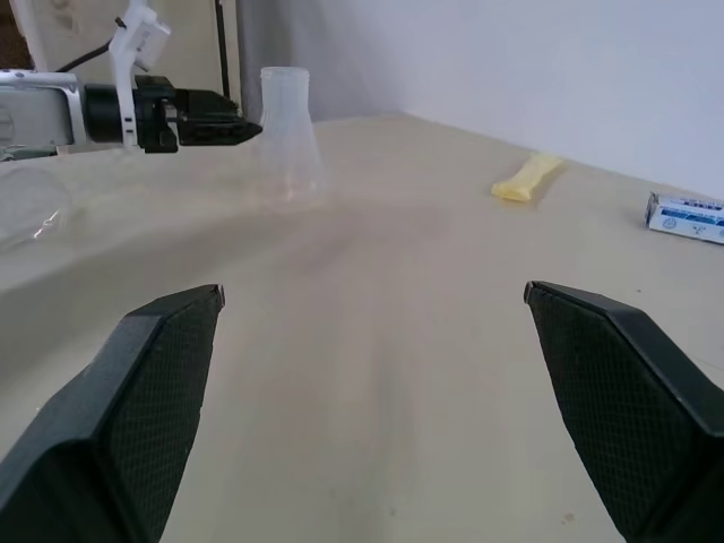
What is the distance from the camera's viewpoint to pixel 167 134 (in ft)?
1.302

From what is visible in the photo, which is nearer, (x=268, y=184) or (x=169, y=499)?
(x=169, y=499)

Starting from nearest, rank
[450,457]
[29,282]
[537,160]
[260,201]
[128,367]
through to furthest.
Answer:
[128,367], [450,457], [29,282], [260,201], [537,160]

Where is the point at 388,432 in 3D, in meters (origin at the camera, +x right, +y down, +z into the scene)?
(0.017, 0.083, 0.229)

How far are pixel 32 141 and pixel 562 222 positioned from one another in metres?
0.513

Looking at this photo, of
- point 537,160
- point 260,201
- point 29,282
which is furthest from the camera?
point 537,160

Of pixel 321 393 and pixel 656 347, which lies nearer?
pixel 656 347

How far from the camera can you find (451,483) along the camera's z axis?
0.205m

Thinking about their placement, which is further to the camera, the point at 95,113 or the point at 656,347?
the point at 95,113

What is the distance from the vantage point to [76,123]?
35.6 cm

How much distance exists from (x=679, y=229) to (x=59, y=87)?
61.3 cm

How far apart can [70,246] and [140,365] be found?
39.2 centimetres

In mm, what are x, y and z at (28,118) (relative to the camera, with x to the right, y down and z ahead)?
(-248, -116, 334)

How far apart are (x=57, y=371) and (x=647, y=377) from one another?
295mm

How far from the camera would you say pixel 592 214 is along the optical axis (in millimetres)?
531

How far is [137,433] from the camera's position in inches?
2.44

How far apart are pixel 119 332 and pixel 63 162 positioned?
62.8cm

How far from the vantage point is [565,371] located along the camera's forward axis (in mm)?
86

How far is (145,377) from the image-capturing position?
64 mm

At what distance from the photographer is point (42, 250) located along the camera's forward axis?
37.9 cm

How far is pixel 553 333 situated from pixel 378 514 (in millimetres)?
139

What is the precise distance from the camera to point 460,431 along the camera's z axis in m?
0.232

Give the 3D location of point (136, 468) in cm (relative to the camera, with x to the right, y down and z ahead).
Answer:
(-3.1, 2.8, 6.2)
